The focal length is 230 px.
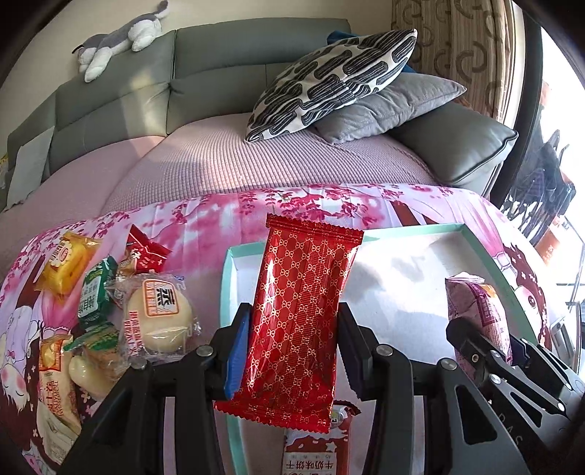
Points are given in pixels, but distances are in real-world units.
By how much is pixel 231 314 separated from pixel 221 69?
910mm

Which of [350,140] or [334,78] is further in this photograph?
[350,140]

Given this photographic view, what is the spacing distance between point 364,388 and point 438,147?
530mm

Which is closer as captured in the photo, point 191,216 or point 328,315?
point 328,315

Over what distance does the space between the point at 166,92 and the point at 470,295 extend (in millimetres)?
1060

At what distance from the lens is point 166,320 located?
133mm

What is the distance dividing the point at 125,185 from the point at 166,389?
465 millimetres

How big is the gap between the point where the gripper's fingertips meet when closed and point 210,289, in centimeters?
10.2

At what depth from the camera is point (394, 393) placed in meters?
0.052

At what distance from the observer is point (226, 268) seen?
0.598 ft

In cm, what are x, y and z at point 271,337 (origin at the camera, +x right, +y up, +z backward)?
(-1.0, -4.2, -10.4)

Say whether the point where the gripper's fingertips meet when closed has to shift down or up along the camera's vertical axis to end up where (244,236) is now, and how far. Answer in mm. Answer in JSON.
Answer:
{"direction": "up", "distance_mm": 51}

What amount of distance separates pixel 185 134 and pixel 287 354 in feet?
2.070

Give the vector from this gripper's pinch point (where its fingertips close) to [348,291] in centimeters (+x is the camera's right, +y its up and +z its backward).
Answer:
(5.2, -0.2, -6.7)

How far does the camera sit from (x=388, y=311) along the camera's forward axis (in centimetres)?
18.3

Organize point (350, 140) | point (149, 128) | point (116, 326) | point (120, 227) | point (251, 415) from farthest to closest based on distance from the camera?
1. point (149, 128)
2. point (350, 140)
3. point (120, 227)
4. point (116, 326)
5. point (251, 415)

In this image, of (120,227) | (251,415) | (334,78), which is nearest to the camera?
(251,415)

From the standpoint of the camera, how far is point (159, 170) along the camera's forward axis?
363 millimetres

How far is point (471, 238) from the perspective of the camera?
0.719 feet

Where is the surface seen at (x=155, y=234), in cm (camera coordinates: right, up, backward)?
(-17.3, 2.2, -24.8)

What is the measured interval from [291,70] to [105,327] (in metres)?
0.563

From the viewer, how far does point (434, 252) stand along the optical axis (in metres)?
0.232

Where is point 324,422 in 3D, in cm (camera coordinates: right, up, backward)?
(1.6, -8.5, -8.7)

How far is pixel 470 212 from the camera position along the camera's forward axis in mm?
300

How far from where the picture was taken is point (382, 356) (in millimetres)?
70

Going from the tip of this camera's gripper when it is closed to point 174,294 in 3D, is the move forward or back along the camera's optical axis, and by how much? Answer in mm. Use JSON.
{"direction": "forward", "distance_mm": 19}

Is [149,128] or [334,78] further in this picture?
[149,128]
